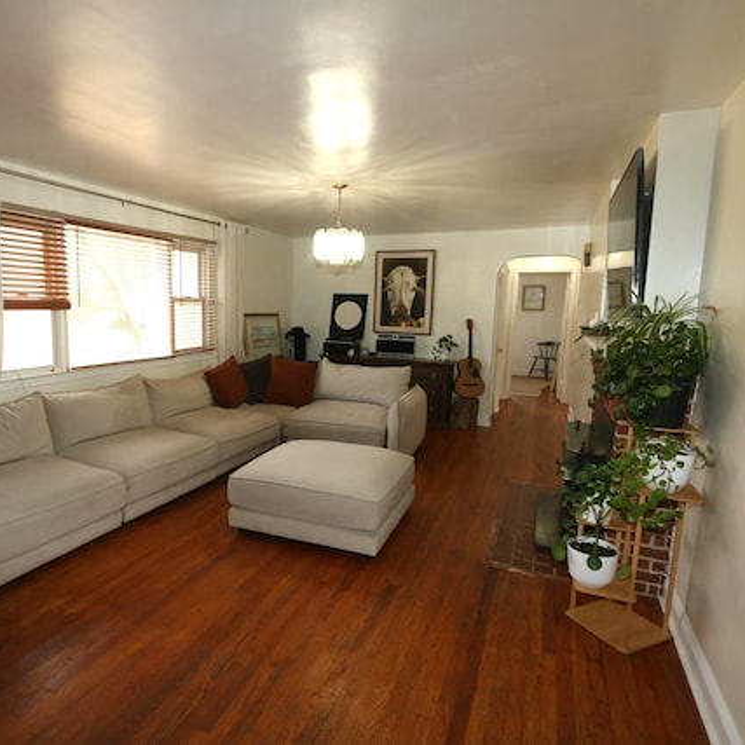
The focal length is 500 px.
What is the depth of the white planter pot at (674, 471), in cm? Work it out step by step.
Edges: (687, 449), (670, 493)
True size ≈ 18.8 cm
Size in the image = √((687 - 670)² + (493 - 449)²) = 47 px
Depth = focal length · true size / size in the image = 500 · 18.8 / 47 = 200.0 cm
